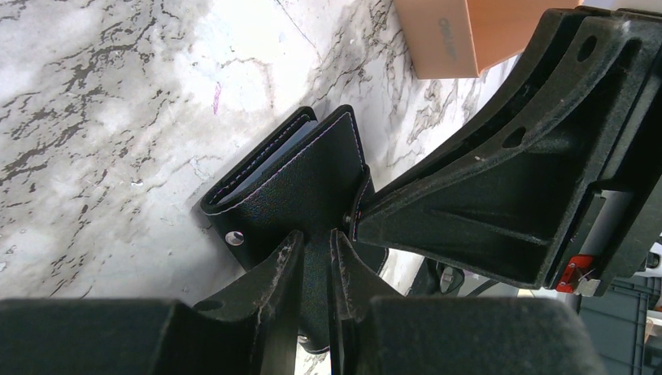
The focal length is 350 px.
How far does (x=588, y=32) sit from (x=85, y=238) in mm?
164

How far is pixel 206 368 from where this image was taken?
1.67 inches

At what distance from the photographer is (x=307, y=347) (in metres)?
0.176

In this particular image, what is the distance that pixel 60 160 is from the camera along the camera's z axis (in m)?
0.094

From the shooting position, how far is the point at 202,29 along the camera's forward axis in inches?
4.76

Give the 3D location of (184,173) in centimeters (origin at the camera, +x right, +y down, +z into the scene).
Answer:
(-5.1, -0.5, 12.3)

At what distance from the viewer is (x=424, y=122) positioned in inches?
10.77

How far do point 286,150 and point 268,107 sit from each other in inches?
0.77

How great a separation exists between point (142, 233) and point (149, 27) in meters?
0.064

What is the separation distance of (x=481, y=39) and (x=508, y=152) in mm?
166

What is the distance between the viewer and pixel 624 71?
0.332ft

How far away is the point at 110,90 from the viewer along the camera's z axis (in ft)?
0.332

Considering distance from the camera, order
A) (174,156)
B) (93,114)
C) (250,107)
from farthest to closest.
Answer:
(250,107) → (174,156) → (93,114)

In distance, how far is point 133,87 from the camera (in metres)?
0.106

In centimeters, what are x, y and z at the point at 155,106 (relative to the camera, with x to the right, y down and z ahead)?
(-5.6, -2.6, 11.2)

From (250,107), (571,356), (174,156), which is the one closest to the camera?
(571,356)

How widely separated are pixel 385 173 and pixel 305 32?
10.9 centimetres

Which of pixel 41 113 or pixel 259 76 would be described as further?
pixel 259 76

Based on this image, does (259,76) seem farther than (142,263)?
Yes

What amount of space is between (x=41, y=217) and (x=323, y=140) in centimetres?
9.9

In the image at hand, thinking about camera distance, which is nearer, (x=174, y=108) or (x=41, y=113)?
(x=41, y=113)

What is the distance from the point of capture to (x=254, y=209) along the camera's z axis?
0.133 metres

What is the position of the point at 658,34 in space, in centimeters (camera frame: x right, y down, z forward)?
(8.9, -4.1, 9.5)
